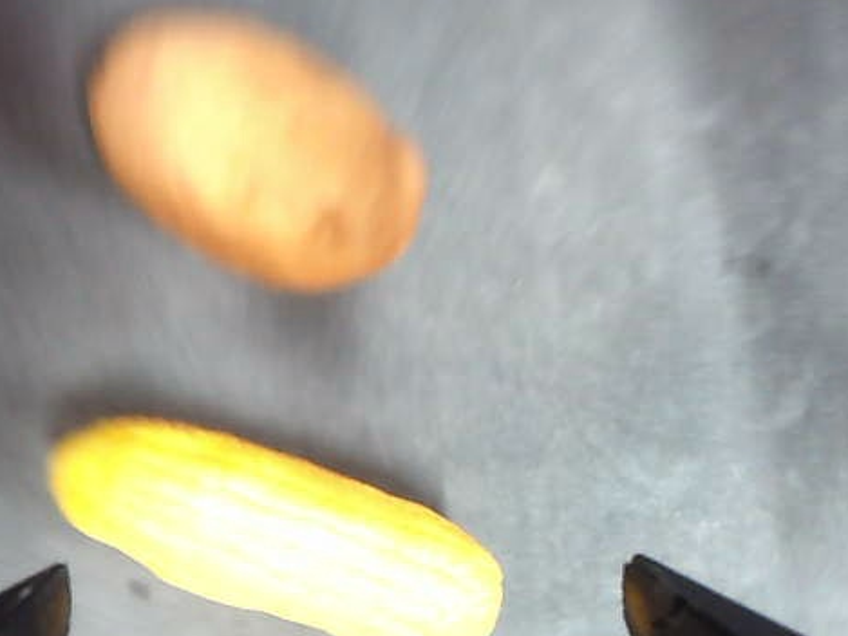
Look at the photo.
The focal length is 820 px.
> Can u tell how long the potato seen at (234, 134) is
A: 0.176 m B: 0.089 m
B
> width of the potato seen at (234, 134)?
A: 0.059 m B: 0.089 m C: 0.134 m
A
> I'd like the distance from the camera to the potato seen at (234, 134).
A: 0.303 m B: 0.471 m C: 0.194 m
C
